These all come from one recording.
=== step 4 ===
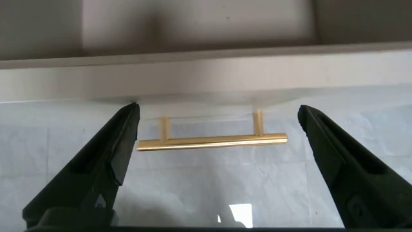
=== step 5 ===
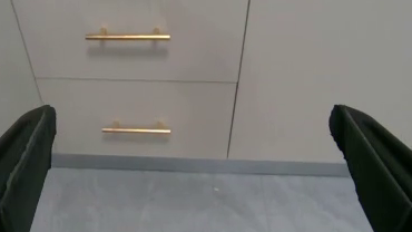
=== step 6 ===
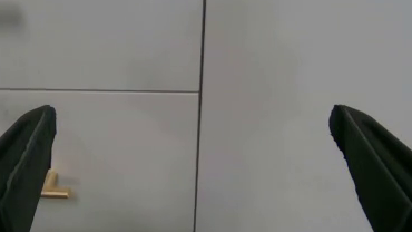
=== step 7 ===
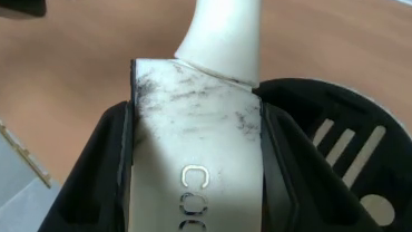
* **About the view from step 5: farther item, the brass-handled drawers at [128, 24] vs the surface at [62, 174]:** surface at [62, 174]
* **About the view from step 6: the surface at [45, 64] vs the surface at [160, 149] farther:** surface at [160, 149]
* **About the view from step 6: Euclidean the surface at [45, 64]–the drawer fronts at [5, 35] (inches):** 1.4
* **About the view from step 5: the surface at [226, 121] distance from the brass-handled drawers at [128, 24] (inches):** 12.3
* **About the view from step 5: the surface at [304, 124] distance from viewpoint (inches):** 33.6
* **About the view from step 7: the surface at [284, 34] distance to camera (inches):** 26.1
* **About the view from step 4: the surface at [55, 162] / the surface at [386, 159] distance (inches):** 39.0
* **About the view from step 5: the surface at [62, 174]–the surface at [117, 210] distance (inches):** 8.1
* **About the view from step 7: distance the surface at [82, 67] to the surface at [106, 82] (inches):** 2.7
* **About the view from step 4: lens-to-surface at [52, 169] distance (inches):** 23.9
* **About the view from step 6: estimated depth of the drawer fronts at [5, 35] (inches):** 10.1
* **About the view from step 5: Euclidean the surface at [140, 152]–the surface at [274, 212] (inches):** 14.1
